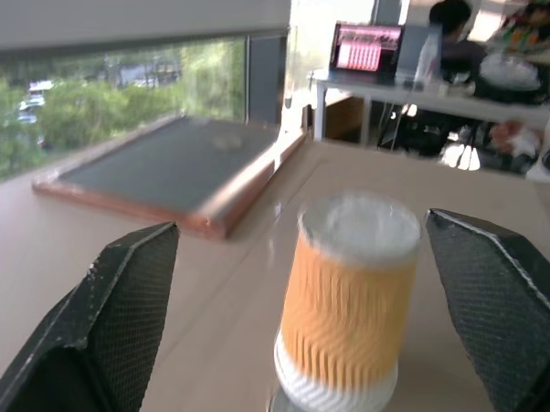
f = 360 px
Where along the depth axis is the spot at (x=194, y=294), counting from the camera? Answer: 343mm
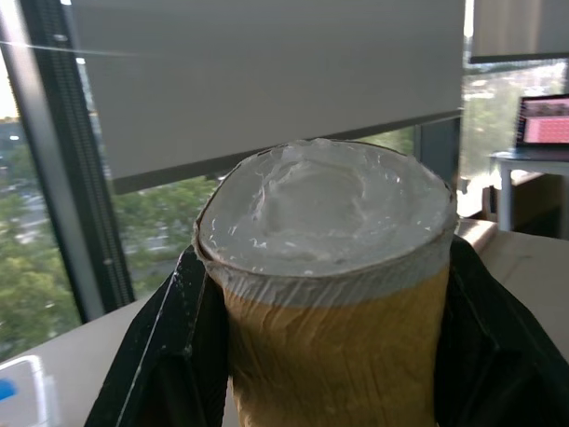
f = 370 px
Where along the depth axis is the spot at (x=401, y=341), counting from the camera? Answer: 62mm
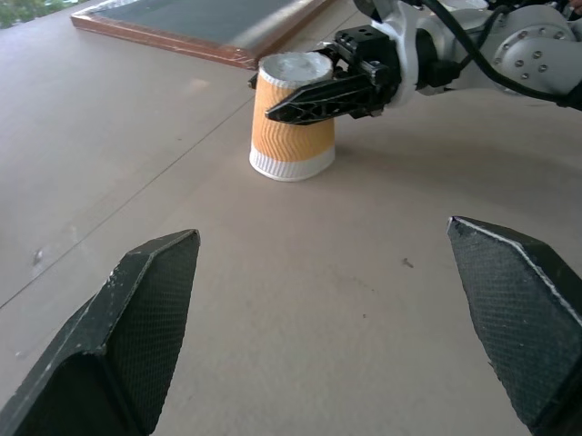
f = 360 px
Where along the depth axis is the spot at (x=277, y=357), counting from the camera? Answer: 198mm
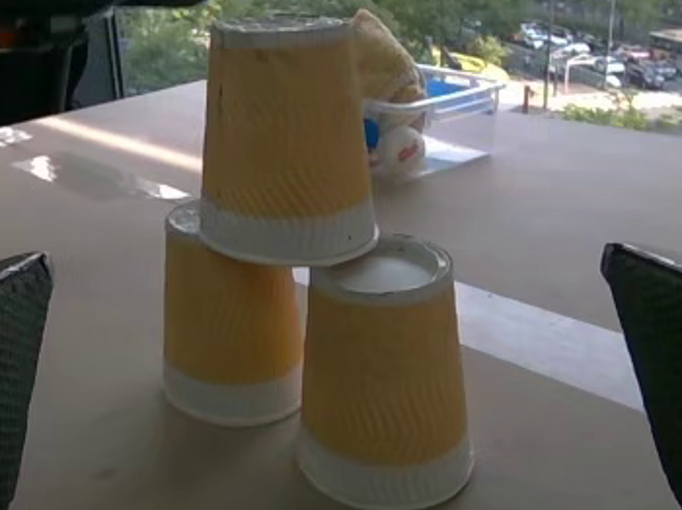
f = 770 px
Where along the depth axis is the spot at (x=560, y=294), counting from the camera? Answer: 435mm
